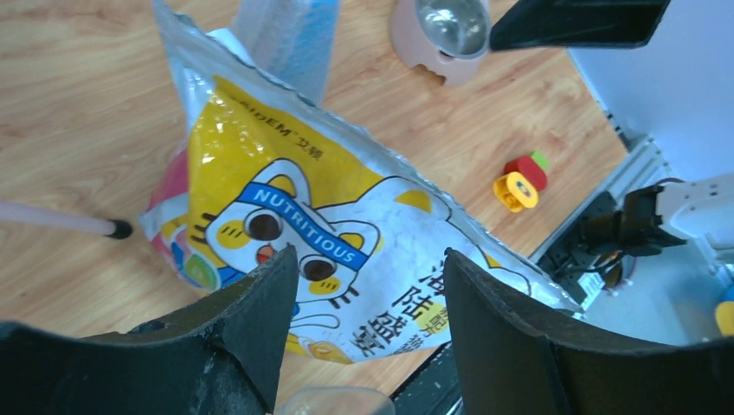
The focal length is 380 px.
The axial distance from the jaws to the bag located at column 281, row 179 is 0.084 m.
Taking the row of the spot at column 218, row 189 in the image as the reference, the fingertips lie below it.
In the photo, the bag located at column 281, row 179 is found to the left of the gripper.
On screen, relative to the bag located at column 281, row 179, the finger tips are lower.
